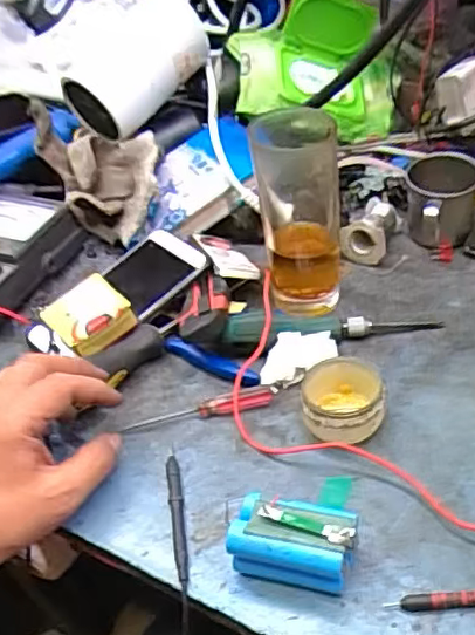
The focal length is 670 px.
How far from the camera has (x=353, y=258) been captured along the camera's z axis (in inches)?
26.24

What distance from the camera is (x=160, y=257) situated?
0.647m

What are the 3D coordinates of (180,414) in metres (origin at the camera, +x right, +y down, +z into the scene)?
(-0.043, 0.077, 0.527)

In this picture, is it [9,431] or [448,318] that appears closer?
[9,431]

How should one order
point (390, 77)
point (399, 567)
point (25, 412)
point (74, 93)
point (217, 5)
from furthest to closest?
point (217, 5), point (390, 77), point (74, 93), point (25, 412), point (399, 567)

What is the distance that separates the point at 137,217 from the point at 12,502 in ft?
1.054

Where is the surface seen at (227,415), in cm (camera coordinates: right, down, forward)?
(-0.7, 7.7, 52.3)

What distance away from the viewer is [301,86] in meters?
0.756

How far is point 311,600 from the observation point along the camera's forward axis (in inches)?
15.36

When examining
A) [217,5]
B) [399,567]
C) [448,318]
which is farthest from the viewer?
[217,5]

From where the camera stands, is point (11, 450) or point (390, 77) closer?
point (11, 450)

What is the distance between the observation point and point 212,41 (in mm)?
810

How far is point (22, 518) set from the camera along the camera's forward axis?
0.427 m

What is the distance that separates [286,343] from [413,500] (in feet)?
0.584

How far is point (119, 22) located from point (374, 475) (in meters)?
0.646

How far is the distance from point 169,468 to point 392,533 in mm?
169

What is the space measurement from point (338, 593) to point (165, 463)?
168 millimetres

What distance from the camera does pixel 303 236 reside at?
0.617m

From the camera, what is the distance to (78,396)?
18.59 inches

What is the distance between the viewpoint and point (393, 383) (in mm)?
527

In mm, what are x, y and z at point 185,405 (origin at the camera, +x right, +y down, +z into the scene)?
(-40, 71, 536)

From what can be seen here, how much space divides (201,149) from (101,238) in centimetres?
13.3

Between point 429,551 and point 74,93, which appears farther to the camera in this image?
point 74,93
